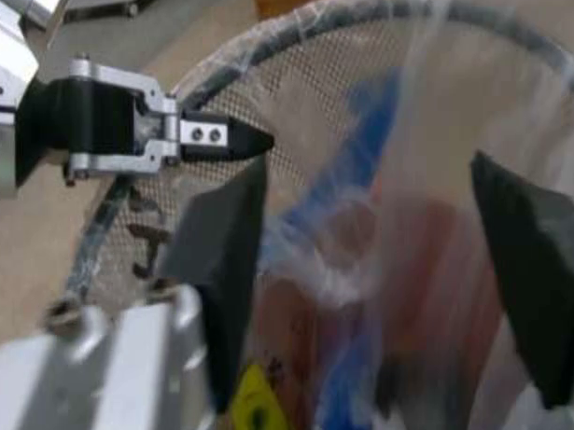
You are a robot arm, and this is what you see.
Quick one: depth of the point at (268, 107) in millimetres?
285 millimeters.
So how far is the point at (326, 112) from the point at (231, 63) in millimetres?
62 millimeters.
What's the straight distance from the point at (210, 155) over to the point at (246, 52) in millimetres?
52 millimeters.
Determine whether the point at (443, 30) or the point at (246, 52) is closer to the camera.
The point at (443, 30).
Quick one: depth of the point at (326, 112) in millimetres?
286 millimeters.
